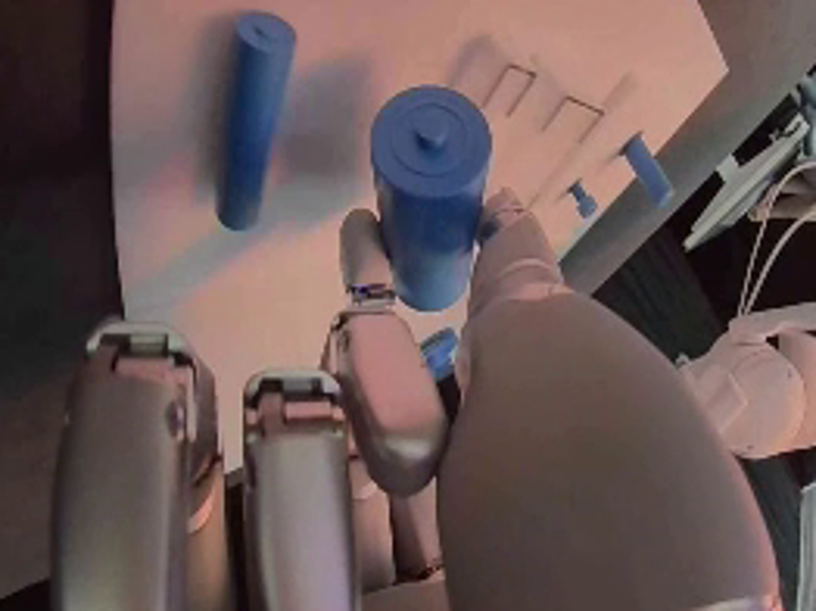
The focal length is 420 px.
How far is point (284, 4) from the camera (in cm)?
8.2
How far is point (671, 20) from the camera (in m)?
0.180
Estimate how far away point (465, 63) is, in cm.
13.2
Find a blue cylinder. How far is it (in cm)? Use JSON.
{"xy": [266, 45], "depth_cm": 7.7}
